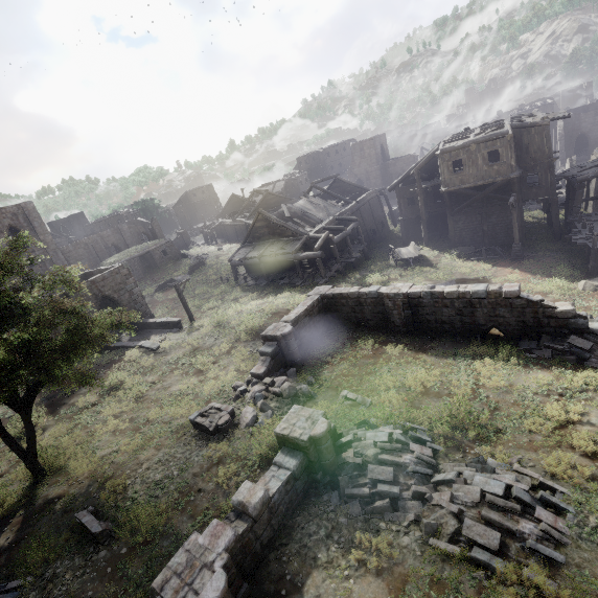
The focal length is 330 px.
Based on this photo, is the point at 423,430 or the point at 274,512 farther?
the point at 423,430

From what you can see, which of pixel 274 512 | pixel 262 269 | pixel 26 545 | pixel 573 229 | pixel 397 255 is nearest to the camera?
pixel 274 512

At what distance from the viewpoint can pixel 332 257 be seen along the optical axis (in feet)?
104

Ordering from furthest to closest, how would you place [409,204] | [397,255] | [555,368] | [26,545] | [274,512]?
[409,204] > [397,255] > [555,368] > [26,545] > [274,512]

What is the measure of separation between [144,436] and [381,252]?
27.4m

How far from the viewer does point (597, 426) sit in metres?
10.3

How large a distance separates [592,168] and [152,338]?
112ft

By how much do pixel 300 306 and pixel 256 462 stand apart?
9544mm

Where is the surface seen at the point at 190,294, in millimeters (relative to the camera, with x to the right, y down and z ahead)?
(-11390, -525, 34703)

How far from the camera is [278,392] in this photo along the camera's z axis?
14654mm

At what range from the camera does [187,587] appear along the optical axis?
7.17 m

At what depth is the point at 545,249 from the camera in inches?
1004

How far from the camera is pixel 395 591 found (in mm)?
7418

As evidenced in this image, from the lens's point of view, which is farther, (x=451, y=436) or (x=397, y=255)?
(x=397, y=255)

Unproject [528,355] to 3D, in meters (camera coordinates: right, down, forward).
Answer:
(9.67, 2.39, 14.50)

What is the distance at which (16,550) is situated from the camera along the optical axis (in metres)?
10.2

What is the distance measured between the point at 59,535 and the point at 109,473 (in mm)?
2230

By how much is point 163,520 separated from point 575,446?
1222 centimetres

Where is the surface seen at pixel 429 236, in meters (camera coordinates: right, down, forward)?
(13.69, -6.62, 35.66)

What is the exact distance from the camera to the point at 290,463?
10.0 metres

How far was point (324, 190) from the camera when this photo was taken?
37177mm

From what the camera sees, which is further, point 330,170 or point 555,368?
point 330,170

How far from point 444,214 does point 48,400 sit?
3546cm
